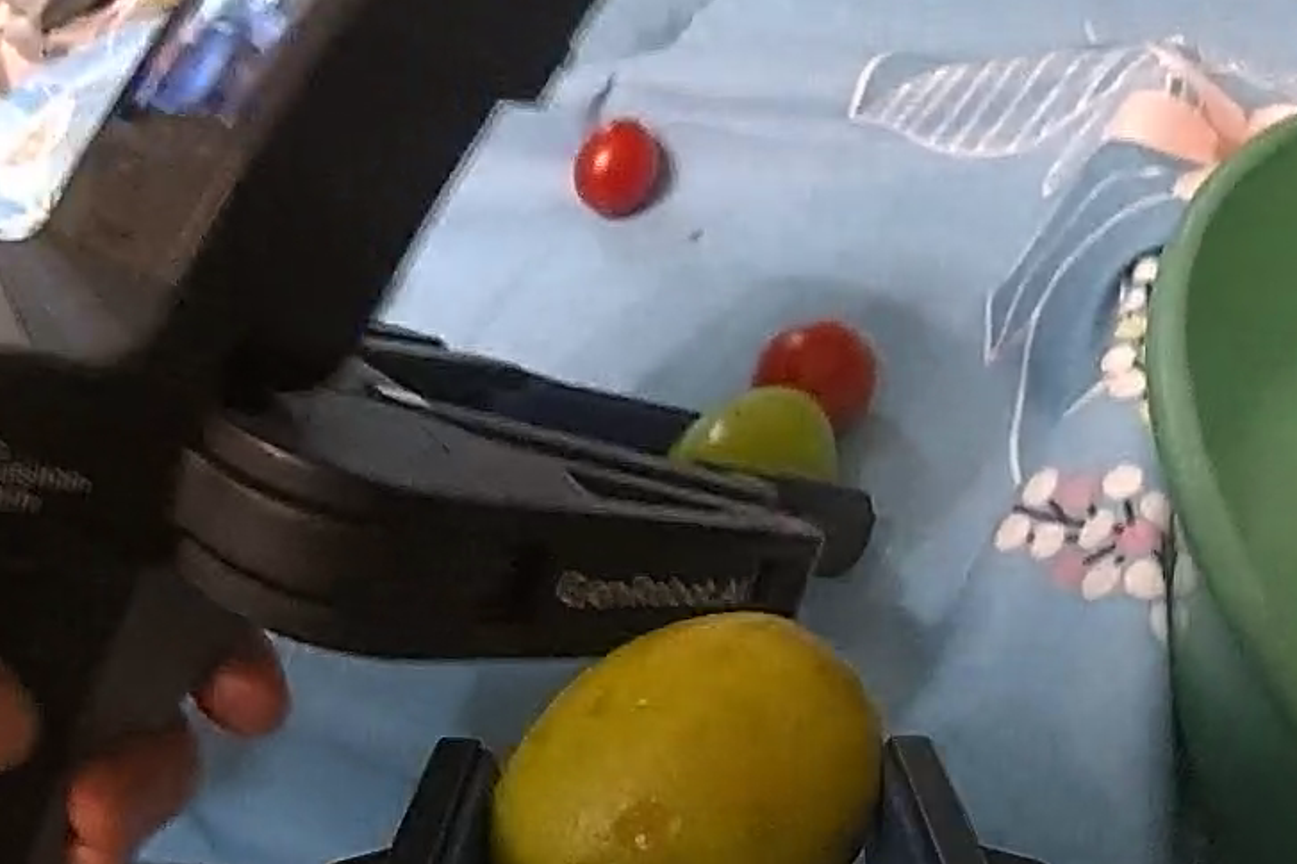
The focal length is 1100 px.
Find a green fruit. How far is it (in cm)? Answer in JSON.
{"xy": [766, 429], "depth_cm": 21.8}
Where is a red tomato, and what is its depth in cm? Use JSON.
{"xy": [826, 357], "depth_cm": 24.3}
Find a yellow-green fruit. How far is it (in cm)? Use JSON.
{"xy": [696, 784], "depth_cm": 9.9}
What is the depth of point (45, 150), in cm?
47.9
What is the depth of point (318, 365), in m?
0.114
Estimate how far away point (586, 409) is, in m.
0.217
